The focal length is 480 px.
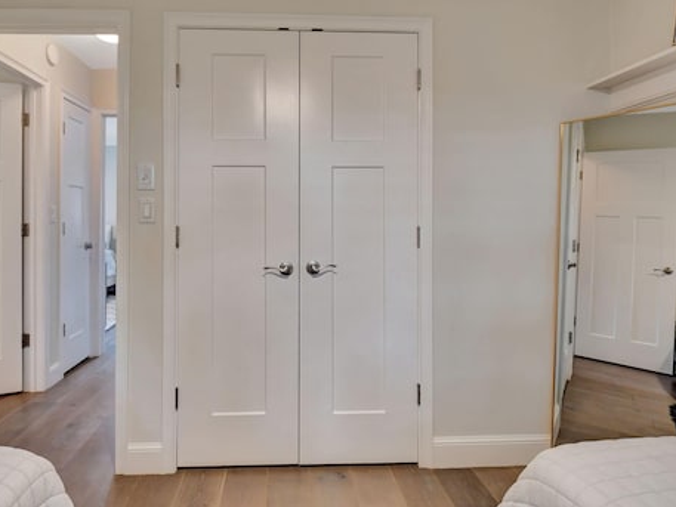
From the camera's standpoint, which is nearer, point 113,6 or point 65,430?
point 113,6

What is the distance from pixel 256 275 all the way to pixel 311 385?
0.58m

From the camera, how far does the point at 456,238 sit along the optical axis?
232 centimetres

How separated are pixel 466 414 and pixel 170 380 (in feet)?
4.64

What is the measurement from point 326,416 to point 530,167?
1534mm

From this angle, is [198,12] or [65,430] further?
[65,430]

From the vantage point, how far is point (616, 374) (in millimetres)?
2152

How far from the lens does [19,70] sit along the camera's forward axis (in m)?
2.82

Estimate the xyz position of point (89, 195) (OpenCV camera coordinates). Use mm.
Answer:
(-2106, -488, 3880)

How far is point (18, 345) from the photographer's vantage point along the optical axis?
3053 millimetres

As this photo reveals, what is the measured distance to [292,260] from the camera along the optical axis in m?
2.22

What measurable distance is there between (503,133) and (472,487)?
1623 mm

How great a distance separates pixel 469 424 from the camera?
2.35m

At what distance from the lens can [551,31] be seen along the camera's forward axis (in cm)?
238

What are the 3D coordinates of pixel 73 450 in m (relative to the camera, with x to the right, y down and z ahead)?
(-1.34, 1.00, 2.31)

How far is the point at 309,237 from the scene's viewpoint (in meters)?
2.23

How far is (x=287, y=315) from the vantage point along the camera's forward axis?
7.29 feet

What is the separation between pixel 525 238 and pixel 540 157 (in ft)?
1.30

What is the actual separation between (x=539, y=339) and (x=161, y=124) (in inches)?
80.9

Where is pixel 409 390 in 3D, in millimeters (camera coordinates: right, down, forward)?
(333, 657, 2305)
